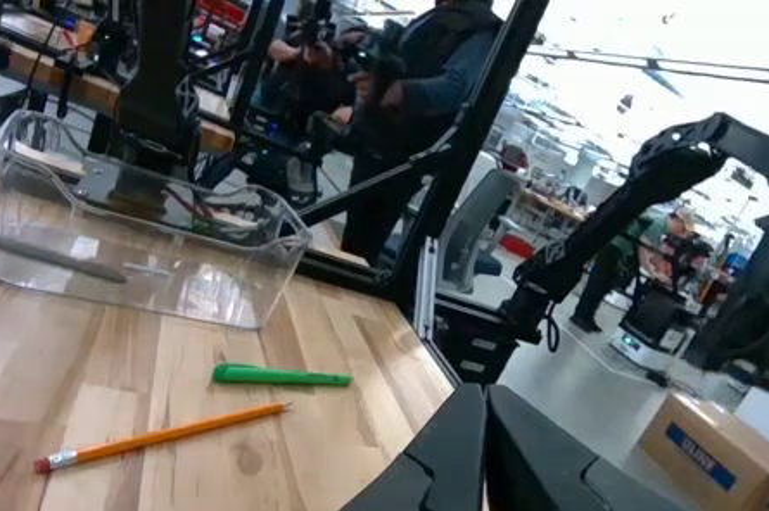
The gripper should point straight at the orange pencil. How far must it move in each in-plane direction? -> Left: 21.9 centimetres, down: 12.8 centimetres.
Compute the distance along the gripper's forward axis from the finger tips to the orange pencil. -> 17.1 centimetres.
